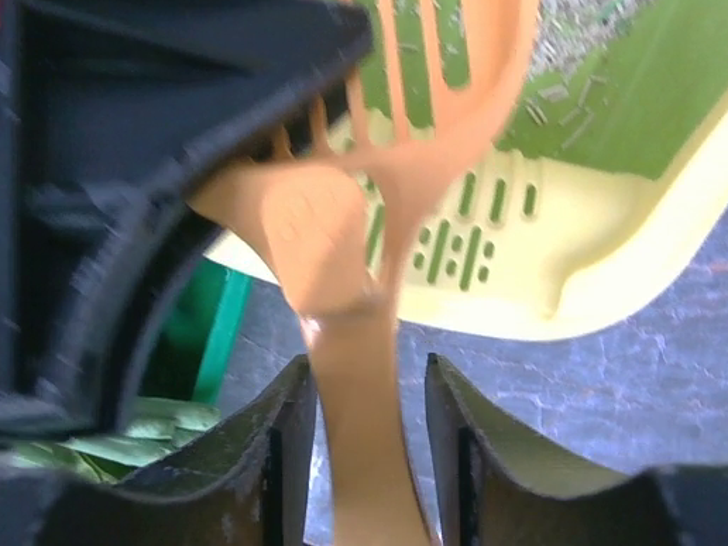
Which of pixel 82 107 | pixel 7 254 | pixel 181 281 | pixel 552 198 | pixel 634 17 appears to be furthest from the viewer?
pixel 634 17

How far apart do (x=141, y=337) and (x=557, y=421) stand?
0.286m

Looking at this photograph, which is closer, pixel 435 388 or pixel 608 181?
pixel 435 388

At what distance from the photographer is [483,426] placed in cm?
9.3

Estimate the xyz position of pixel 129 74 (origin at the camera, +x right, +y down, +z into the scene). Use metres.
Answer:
(-0.050, -0.042, 0.120)

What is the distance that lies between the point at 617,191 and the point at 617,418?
0.632 feet

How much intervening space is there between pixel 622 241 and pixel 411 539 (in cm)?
12.9

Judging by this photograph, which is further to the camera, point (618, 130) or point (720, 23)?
point (618, 130)

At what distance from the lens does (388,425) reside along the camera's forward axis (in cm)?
13.3

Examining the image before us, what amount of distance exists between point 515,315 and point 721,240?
0.162m

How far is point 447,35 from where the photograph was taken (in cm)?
26.5

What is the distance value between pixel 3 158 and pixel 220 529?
0.243 ft

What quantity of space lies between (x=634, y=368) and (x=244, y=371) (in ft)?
0.785

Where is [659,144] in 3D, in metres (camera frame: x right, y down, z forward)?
(0.118, -0.051, 0.219)

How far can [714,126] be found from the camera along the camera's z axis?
0.177 metres

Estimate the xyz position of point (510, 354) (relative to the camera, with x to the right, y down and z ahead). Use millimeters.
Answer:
(88, 50, 330)

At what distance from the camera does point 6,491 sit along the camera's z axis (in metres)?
0.034

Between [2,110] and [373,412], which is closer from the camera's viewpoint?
[2,110]

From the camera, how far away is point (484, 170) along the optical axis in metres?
0.213

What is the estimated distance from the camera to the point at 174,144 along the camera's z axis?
11.3 cm

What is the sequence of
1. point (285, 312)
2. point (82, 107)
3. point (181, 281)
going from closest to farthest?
point (82, 107) < point (181, 281) < point (285, 312)

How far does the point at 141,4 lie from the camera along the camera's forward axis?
0.408 feet

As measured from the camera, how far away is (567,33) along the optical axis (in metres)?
0.265
